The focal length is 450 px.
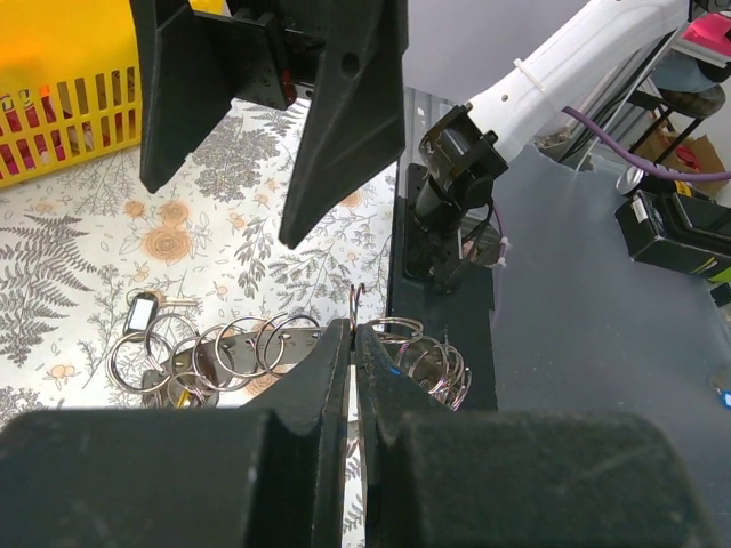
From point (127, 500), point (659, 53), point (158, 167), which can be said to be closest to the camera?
point (127, 500)

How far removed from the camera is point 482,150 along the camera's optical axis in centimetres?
44.2

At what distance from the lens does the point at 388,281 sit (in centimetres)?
50.8

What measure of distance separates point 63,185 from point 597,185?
765 millimetres

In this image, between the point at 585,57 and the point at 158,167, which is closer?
the point at 158,167

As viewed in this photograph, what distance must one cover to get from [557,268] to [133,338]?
51.3cm

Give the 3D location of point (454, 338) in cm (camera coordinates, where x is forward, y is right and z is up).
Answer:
(48.3, 10.5, -6.5)

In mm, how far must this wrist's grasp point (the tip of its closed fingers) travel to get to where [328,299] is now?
320

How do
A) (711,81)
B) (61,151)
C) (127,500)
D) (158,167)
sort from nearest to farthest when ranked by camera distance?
(127,500) < (158,167) < (61,151) < (711,81)

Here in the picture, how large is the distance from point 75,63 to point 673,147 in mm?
1829

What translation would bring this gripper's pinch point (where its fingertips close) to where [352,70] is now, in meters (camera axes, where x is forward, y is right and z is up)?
(0.025, 0.000, 0.099)

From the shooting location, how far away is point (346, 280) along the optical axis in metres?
0.49

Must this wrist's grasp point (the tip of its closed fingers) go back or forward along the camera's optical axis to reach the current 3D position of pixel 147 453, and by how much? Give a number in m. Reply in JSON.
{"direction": "back", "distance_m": 0.118}

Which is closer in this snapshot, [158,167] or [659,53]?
[158,167]

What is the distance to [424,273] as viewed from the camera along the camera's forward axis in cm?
51.6

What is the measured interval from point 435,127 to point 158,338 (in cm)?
34.2

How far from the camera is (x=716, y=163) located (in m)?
2.33

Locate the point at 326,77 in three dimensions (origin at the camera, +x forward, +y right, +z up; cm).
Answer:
(17.6, -1.2, 7.9)

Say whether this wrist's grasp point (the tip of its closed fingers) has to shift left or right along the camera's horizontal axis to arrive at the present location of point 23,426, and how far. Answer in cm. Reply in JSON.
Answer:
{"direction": "left", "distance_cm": 2.4}

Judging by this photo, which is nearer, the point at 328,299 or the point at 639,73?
the point at 328,299

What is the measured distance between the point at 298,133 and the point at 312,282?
0.24 meters

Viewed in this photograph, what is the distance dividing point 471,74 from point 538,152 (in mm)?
173

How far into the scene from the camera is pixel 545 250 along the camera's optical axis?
61.2 centimetres

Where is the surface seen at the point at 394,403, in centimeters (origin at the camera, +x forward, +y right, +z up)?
(8.1, 0.7, -2.3)

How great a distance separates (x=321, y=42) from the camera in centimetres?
22.2

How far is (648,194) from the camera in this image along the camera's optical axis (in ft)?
2.20

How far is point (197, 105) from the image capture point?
23.9 centimetres
